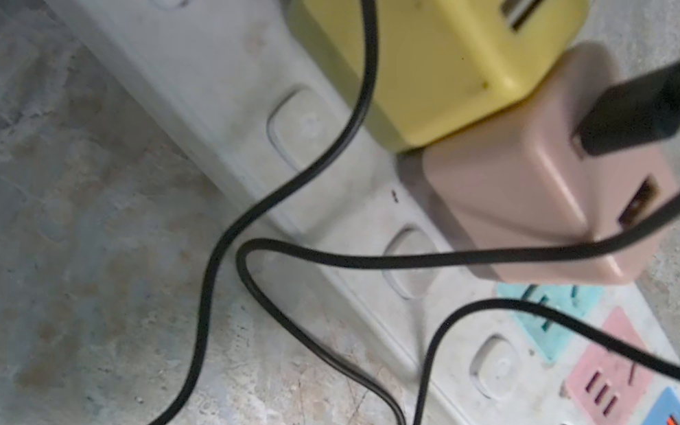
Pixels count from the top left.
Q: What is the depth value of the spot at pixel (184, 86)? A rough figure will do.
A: 10 cm
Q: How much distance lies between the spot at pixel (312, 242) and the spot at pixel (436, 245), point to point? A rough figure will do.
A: 3 cm
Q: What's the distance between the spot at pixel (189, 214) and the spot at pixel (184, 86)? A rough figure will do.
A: 4 cm
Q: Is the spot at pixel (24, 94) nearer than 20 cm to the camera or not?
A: yes
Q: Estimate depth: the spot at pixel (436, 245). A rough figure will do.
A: 12 cm
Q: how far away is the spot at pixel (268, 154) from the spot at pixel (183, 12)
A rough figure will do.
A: 3 cm
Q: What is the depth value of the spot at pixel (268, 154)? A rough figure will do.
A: 11 cm
